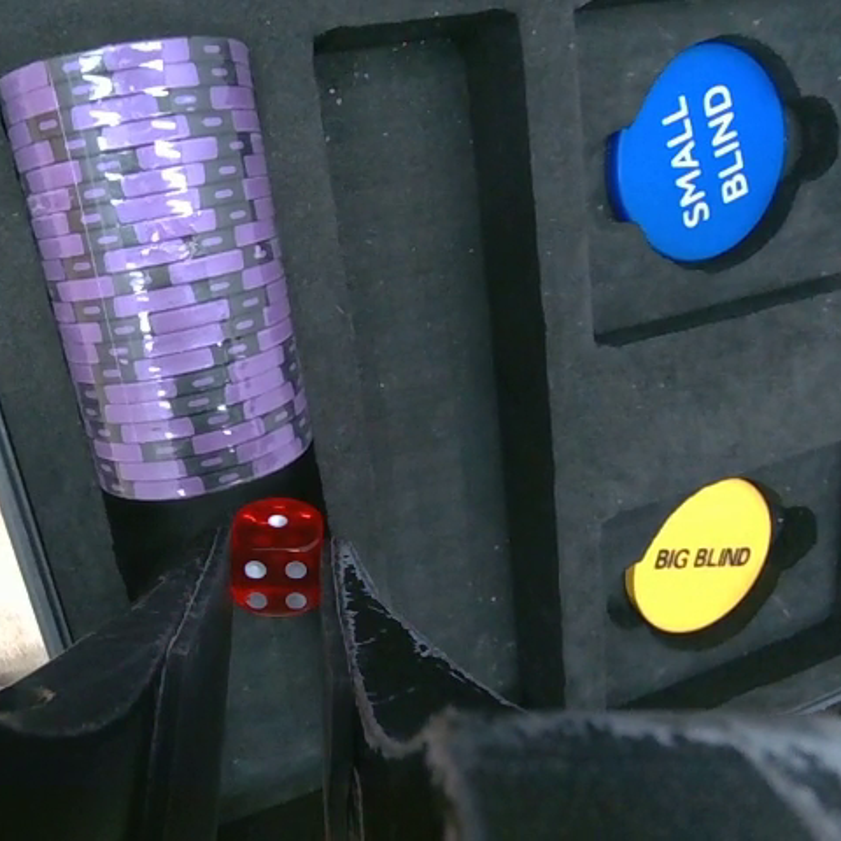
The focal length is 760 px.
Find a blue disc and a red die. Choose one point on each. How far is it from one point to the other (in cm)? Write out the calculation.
Blue disc: at (696, 158), depth ~ 17.5 cm
Red die: at (277, 533), depth ~ 13.5 cm
Offset across the image ~ 12.6 cm
Depth offset = 17.5 - 13.5 = 4.0 cm
Distance = sqrt(offset across the image**2 + depth offset**2) = sqrt(12.6**2 + 4.0**2) = 13.2 cm
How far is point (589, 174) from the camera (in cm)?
16.8
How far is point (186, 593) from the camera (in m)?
0.104
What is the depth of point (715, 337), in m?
0.168
